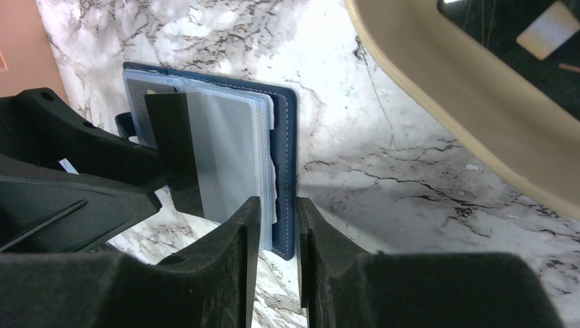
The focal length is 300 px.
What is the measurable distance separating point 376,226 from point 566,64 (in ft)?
0.287

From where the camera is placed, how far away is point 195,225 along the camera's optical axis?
25.4 centimetres

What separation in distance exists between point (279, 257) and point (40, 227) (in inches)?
5.20

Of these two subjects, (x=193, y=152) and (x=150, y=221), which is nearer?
(x=193, y=152)

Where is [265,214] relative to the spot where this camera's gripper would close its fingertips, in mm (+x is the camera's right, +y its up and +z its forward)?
(-9, -10, 25)

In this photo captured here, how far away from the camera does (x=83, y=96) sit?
1.013ft

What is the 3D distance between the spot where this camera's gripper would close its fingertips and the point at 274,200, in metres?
0.021

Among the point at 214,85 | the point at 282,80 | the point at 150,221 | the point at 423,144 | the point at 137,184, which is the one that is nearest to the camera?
the point at 423,144

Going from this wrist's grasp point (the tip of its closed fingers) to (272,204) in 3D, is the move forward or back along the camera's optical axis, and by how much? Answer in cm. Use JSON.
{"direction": "forward", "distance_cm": 2.2}

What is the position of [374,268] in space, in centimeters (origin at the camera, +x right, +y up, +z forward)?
(0.9, -1.2, 3.4)

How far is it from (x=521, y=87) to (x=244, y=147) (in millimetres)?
123

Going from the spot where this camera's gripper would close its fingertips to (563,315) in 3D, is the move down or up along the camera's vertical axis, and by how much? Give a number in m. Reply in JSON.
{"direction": "down", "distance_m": 0.033}

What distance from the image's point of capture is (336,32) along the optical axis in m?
0.114

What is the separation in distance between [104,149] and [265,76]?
137mm

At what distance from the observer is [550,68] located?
76 millimetres

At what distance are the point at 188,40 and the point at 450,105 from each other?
15.5cm

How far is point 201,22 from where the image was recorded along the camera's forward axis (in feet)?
0.519

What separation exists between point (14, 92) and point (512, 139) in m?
0.421

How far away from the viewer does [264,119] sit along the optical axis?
14.6cm

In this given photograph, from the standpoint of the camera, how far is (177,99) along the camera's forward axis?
0.183m

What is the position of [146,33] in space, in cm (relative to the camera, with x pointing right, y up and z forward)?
(-9.6, 8.8, 19.5)

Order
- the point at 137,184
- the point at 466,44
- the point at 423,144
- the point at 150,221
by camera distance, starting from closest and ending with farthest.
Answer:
the point at 466,44, the point at 423,144, the point at 137,184, the point at 150,221

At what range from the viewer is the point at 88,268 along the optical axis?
0.033 metres

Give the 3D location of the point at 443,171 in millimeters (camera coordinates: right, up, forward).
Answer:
(55, -2, 108)

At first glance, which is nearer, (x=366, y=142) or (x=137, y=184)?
(x=366, y=142)

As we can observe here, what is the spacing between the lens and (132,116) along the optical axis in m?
0.228
